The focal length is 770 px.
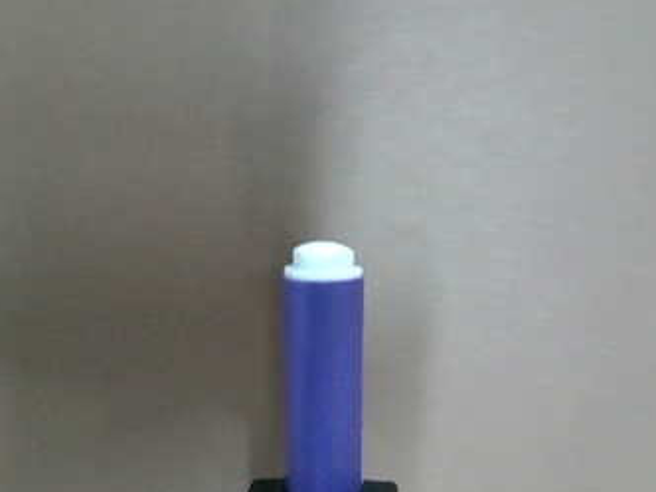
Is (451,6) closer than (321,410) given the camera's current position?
No

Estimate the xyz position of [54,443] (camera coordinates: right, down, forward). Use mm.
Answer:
(-72, 52, 205)

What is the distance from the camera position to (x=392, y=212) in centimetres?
20.1

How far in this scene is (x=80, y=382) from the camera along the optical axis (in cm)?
20.4

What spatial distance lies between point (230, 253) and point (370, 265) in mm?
37

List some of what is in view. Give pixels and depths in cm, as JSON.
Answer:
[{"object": "purple plastic pen", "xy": [321, 410], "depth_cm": 14.8}]

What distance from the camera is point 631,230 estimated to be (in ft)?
0.67

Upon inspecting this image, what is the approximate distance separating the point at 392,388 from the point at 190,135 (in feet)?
0.28

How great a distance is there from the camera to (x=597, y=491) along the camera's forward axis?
212mm

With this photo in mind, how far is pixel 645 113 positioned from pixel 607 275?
45 mm

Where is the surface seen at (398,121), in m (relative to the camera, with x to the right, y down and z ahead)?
(0.018, -0.032, 0.199)

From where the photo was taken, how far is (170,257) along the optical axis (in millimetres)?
201

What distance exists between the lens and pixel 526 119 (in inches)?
7.87

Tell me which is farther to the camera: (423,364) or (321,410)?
(423,364)

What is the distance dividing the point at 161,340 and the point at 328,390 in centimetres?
7.1

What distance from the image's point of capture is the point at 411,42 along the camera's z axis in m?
0.20

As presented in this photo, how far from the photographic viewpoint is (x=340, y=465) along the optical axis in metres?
0.15
